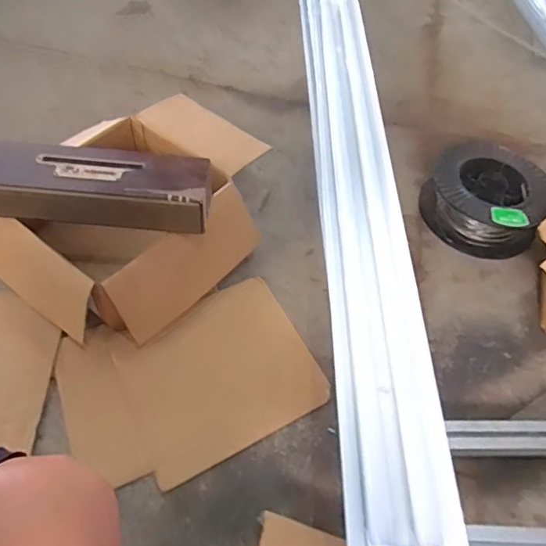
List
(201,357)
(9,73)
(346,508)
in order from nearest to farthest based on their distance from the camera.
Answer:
(346,508) → (201,357) → (9,73)

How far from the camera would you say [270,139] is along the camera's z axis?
1.186 m

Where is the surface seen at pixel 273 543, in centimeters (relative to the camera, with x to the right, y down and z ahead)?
(-0.1, 31.3, 65.7)

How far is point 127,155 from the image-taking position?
2.741 feet

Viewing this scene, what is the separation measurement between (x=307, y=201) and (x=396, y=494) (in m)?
0.620

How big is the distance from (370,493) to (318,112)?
2.362 ft

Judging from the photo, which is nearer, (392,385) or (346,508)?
(346,508)

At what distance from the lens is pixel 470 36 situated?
156.0cm

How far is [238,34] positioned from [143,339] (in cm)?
90.5

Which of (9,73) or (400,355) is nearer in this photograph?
(400,355)

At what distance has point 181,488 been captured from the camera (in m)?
0.767

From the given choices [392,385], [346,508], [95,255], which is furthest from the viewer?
[95,255]

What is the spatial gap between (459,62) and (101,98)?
40.77 inches

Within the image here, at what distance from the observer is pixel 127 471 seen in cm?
77.4

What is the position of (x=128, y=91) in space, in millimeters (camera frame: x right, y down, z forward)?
(-386, -490, 1296)

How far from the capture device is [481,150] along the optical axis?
1.072 m

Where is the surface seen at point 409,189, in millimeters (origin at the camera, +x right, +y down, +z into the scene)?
(306, -193, 1134)

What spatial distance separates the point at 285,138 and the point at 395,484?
80.2 centimetres

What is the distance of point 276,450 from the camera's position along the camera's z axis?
80.1cm

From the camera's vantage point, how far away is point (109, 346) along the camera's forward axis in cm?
87.2

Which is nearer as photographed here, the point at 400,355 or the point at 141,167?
the point at 400,355

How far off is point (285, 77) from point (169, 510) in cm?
102.5

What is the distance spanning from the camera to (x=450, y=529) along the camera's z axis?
574mm
